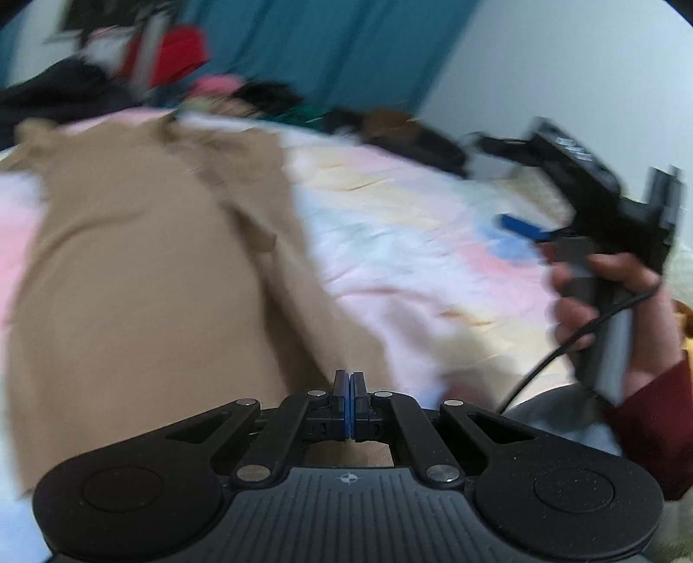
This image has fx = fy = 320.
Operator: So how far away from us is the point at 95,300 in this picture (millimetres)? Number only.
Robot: 185
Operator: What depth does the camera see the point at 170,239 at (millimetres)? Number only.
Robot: 254
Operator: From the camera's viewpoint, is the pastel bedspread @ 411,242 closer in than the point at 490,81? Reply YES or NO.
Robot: YES.
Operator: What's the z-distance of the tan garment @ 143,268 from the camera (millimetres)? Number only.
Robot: 223
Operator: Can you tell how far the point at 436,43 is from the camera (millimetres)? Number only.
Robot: 1623
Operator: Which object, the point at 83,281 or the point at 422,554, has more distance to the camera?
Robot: point at 83,281
